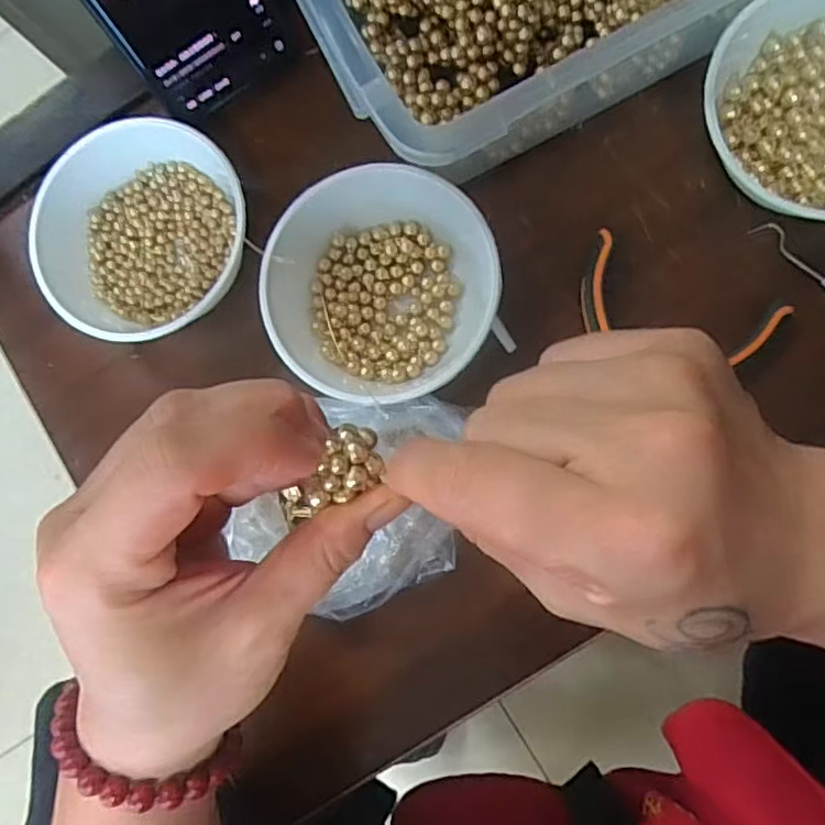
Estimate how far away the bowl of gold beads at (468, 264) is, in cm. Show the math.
Endpoints: (257, 282), (503, 282)
Physical span ≈ 12.5 cm
Span in the image = 503 - 257 = 246 px
Focal length ≈ 660 px
Depth = focal length · physical span / span in the image = 660 · 12.5 / 246 = 33.5 cm
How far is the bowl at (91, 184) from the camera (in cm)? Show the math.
Endpoints: (136, 117), (136, 343)
Physical span ≈ 12.1 cm
Span in the image = 343 - 117 = 226 px
Depth = focal length · physical span / span in the image = 660 · 12.1 / 226 = 35.3 cm
